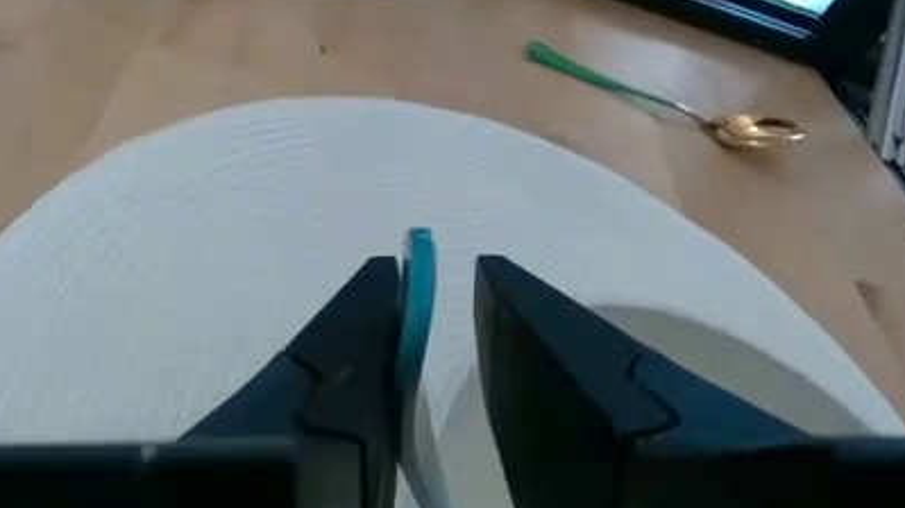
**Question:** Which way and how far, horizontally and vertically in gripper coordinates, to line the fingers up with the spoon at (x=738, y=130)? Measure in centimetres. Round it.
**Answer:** To line the gripper up with the spoon at (x=738, y=130) in its own frame, it should move 21 centimetres to the right and 8 centimetres down.

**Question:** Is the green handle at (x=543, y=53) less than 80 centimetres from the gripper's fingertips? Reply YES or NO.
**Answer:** YES

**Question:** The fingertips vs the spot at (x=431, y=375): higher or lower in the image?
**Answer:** The fingertips are higher in the image.

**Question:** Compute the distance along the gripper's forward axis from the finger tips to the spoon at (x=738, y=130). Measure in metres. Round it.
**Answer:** Roughly 0.32 metres ahead of the tips.

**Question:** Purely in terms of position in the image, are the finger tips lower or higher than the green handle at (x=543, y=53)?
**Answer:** In the image, the finger tips appear lower than the green handle at (x=543, y=53).

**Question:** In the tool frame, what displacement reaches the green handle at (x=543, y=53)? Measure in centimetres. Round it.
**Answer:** You'd move 10 centimetres to the right, 4 centimetres down and 35 centimetres forward.

